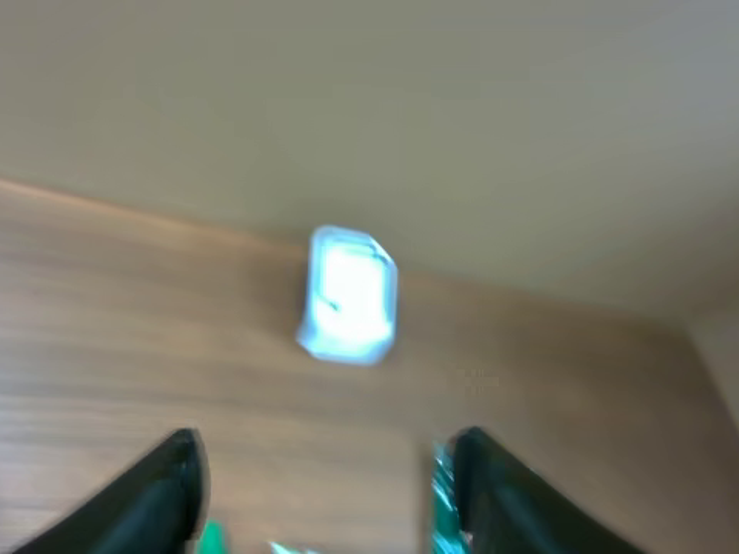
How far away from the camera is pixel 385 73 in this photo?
1.527 ft

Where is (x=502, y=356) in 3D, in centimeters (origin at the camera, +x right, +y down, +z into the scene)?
(18.3, 11.0, 70.5)

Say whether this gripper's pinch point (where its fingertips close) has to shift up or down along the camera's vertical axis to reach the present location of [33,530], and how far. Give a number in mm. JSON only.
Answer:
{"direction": "down", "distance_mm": 170}

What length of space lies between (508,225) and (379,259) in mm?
196

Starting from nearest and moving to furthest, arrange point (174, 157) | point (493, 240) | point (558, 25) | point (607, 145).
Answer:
point (558, 25), point (174, 157), point (607, 145), point (493, 240)

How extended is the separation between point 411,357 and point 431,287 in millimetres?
126

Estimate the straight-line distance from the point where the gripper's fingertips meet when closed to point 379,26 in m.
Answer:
0.415

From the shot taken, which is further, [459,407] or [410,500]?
[459,407]

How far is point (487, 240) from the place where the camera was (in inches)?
27.26

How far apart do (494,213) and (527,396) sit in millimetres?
249

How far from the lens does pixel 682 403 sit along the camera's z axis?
0.819 m

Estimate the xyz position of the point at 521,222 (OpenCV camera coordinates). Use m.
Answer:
(0.196, -0.071, 0.666)

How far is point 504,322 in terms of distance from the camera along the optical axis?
0.743 metres

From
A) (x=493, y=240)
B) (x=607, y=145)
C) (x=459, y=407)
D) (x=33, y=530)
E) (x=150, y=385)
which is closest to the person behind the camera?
(x=33, y=530)

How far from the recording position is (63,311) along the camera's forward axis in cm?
47.9

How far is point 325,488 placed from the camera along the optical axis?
500 mm

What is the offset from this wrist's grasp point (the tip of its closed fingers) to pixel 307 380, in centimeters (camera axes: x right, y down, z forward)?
(-6.2, 8.2, 46.0)

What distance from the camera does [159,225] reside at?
580mm

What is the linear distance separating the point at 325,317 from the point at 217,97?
247 mm

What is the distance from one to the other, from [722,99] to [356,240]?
1.310ft

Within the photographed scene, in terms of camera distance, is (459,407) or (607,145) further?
(459,407)

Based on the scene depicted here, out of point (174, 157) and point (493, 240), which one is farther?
point (493, 240)

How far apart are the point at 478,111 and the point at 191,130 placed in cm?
29.0

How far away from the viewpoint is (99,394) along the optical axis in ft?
1.486

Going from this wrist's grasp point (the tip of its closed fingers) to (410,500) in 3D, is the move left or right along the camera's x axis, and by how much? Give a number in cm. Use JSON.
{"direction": "right", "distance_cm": 5.0}

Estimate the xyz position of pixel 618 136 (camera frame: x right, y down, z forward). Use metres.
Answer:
(0.266, -0.151, 0.555)

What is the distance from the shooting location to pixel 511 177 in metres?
0.596
